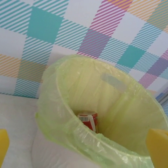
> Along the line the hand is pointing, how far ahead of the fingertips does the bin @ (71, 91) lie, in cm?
Roughly 30.1 centimetres
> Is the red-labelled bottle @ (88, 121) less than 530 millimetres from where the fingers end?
Yes
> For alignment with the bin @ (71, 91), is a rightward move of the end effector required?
No
